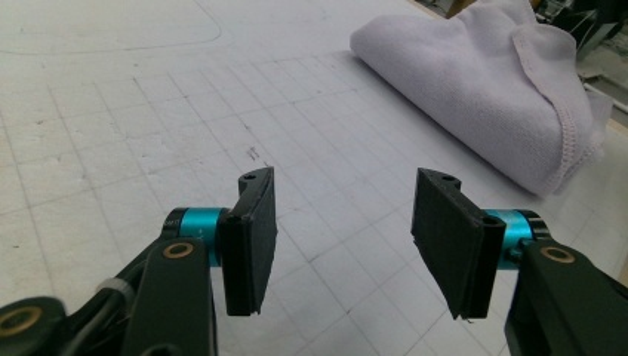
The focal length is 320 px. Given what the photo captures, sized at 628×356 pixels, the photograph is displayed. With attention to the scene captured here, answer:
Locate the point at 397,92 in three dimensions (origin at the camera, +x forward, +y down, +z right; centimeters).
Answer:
(26.0, -6.9, 6.7)

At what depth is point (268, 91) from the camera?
21.1 cm

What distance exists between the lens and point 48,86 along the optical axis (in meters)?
0.160

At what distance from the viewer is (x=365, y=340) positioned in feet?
0.389

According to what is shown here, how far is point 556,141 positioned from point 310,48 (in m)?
0.190

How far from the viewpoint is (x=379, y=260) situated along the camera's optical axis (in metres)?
0.144

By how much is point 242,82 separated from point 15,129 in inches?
4.58

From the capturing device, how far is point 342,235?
148 millimetres

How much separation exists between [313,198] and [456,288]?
91mm

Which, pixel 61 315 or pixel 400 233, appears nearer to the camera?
pixel 61 315

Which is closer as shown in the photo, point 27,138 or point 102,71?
point 27,138

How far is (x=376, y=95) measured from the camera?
0.808ft

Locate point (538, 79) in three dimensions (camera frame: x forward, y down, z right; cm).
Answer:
(21.7, -6.7, 15.3)

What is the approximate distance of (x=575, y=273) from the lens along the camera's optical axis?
0.060m

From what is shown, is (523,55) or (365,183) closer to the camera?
(365,183)

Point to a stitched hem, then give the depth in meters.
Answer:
(570, 134), 0.186 meters

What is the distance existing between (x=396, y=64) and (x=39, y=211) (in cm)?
22.6

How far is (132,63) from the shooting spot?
0.192 m
